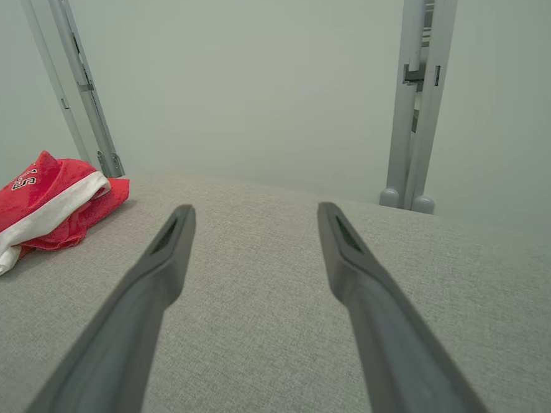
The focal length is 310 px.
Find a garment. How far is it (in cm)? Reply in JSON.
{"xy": [34, 208], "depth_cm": 36.1}
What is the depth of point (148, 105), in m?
1.000
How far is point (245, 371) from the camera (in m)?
0.221
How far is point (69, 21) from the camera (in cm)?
100.1
